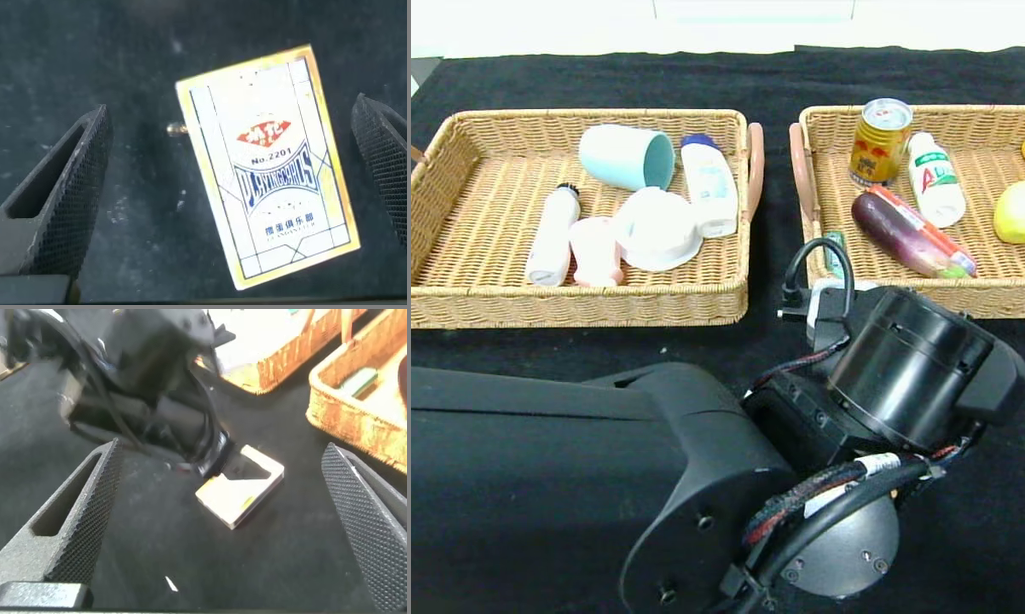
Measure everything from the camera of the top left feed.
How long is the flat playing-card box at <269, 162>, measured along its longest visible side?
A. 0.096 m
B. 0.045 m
A
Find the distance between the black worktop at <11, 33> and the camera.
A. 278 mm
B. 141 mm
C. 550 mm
B
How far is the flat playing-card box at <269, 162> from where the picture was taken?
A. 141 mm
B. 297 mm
A
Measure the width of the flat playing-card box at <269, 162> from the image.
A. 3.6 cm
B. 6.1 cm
B
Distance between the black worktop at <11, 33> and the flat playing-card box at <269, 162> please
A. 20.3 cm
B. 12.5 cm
B
